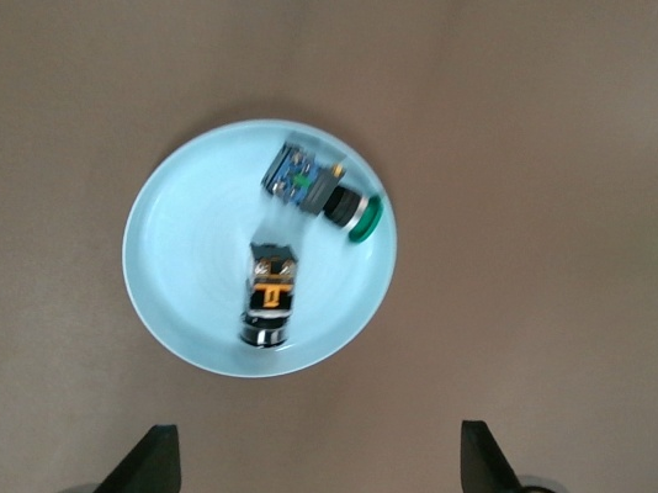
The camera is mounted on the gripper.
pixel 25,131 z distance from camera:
287 mm
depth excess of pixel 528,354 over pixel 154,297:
114 mm
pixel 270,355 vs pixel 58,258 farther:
pixel 270,355
